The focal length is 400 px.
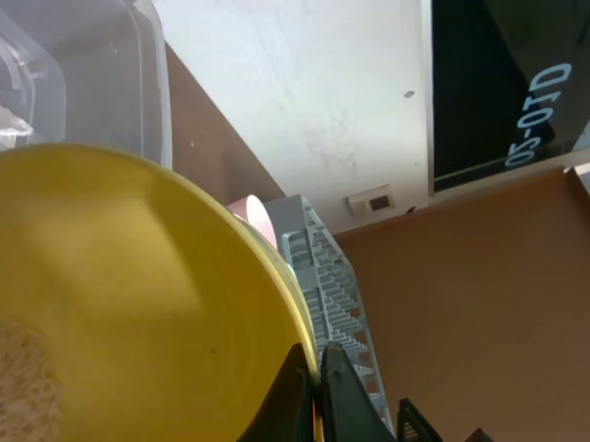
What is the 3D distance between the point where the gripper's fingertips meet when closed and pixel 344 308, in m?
0.830

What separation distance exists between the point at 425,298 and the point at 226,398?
3.662 feet

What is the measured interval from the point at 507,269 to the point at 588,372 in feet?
1.065

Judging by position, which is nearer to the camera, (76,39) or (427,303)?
(76,39)

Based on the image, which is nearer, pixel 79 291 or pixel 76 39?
pixel 79 291

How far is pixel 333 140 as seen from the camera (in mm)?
852

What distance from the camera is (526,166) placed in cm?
124.8

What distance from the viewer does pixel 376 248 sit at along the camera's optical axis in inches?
49.56

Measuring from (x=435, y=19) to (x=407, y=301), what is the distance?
77.1 centimetres

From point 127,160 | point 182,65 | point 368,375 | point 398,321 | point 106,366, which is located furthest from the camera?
point 398,321

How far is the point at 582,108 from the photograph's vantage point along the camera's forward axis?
1023 millimetres

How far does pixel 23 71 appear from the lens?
29.9 cm

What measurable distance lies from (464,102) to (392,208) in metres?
0.423

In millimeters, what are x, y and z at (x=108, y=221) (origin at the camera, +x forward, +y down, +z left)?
(122, 0, 55)

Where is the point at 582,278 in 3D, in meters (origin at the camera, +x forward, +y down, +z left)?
(1.080, 0.163, -0.820)

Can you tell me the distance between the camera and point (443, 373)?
103.8 centimetres

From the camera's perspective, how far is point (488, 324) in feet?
3.525

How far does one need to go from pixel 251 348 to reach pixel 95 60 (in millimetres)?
273

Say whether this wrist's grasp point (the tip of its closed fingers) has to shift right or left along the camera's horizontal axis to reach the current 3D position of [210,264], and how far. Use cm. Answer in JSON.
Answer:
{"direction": "left", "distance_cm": 3.0}

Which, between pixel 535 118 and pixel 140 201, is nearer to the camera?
pixel 140 201

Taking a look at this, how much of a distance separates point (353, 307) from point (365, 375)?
17.2cm

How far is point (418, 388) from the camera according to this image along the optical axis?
1038mm

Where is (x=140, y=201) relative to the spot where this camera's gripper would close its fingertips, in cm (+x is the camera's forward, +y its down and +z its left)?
(2.3, -3.9, 5.0)

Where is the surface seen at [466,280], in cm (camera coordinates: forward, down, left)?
(114.6, 17.6, -50.7)

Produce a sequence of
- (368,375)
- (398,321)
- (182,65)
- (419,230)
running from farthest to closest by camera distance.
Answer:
1. (419,230)
2. (398,321)
3. (368,375)
4. (182,65)

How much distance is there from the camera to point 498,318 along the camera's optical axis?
42.36 inches

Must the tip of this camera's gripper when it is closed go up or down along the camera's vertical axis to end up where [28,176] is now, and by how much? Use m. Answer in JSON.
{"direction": "up", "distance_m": 0.046}
